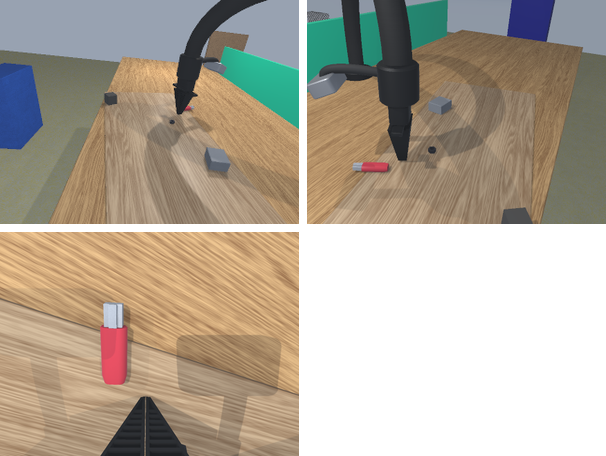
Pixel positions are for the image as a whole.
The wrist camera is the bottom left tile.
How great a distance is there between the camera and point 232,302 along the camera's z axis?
134 mm

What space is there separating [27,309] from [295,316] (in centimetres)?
18.2

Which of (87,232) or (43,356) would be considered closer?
(87,232)

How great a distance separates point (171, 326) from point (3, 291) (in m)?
0.115

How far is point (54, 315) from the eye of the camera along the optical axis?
137 millimetres

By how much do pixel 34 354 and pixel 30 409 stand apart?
0.051 metres

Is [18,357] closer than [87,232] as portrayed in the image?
No

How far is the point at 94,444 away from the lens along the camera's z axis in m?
0.174

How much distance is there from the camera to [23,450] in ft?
0.578

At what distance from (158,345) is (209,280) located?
0.055m

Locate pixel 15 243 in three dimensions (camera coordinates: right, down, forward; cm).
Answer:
(-8.2, -6.2, 12.2)

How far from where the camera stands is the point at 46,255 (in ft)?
0.407

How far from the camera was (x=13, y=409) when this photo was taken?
161mm

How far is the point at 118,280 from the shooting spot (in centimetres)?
12.9

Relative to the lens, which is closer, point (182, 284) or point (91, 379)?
point (182, 284)

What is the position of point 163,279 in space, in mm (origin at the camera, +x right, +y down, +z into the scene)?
(9, -42, 129)

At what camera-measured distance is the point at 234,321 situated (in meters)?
0.138
